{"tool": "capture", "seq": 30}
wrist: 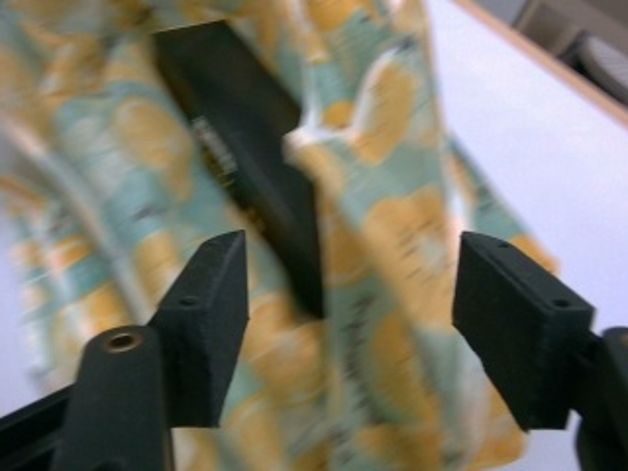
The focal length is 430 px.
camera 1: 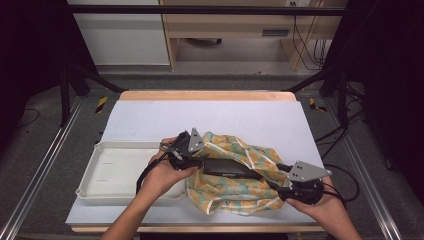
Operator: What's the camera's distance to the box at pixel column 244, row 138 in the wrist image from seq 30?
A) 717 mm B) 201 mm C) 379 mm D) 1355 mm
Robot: B
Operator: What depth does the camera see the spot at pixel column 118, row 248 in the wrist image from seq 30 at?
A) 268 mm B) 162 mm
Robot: B
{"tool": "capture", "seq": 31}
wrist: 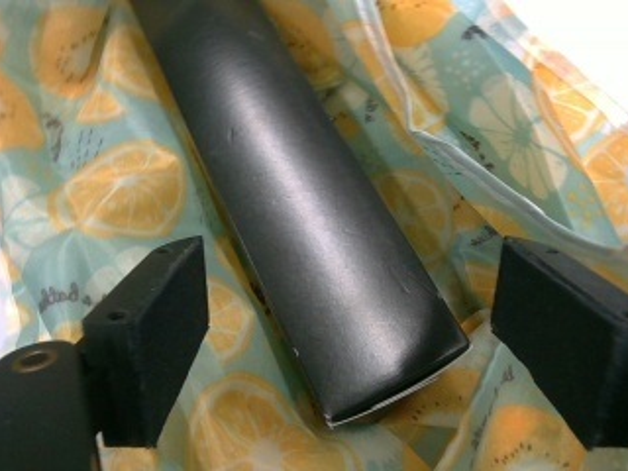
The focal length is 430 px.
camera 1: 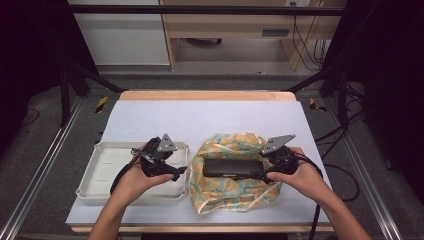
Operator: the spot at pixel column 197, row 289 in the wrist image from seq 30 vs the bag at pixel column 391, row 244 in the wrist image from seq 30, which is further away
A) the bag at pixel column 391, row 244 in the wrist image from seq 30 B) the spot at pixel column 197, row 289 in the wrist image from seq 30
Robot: A
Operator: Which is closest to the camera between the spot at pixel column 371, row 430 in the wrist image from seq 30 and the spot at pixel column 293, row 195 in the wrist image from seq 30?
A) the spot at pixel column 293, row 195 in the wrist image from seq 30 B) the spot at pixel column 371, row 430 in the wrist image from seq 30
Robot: B
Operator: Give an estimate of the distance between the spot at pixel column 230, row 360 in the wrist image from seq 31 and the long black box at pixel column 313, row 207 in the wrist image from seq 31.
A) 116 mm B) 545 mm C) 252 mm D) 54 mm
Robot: D
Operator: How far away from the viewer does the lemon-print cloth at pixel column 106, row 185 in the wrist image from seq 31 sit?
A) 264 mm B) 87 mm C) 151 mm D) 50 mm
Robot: C
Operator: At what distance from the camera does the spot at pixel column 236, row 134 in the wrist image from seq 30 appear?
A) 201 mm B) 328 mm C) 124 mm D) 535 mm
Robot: A
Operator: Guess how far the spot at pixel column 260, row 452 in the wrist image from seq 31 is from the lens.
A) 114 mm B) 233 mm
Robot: A
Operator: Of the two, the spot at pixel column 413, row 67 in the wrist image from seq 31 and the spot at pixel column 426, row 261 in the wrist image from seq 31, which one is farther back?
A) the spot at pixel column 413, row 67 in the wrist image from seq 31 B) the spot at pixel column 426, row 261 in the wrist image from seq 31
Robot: B
